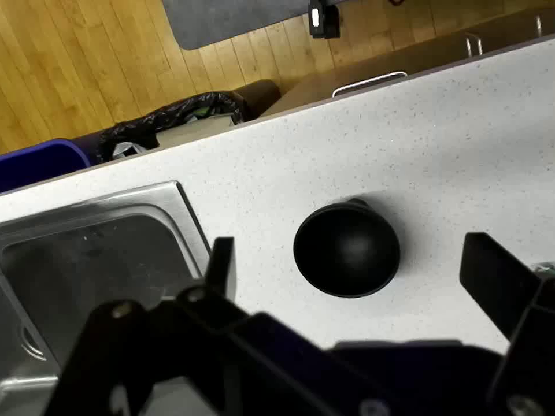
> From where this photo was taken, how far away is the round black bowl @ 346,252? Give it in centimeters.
54.2 cm
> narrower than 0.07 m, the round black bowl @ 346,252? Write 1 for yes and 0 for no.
0
